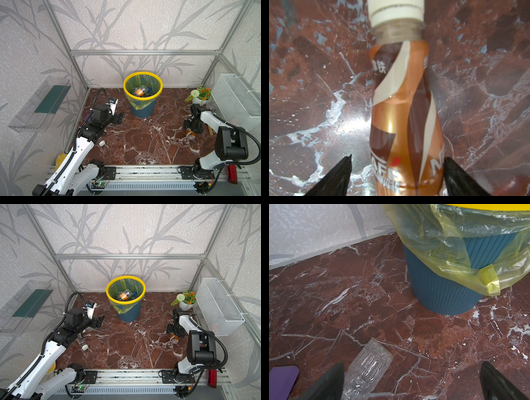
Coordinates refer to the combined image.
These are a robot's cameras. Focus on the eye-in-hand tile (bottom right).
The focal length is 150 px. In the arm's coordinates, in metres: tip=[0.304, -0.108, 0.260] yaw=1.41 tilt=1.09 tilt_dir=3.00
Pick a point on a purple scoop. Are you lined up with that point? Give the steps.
Purple scoop: at (272, 393)
Spot straight below the gripper: (417, 389)
Error right in the picture ~ -0.281 m
Error up in the picture ~ -0.005 m
Picture right, in the arm's axes = (cos(yaw), sin(yaw)) = (cos(1.41), sin(1.41)) = (0.160, 0.987)
Picture up, in the arm's axes = (-sin(yaw), cos(yaw)) = (-0.987, 0.160)
Move = error right * picture right + error up * picture up = -0.281 * (0.160, 0.987) + (-0.005) * (-0.987, 0.160) = (-0.040, -0.278) m
Goal = tip + move = (0.304, -0.108) + (-0.040, -0.278) = (0.264, -0.386) m
Length of the move = sqrt((-0.040)**2 + (-0.278)**2) = 0.281 m
Lined up (within 0.02 m)? 0.281 >= 0.02, so no
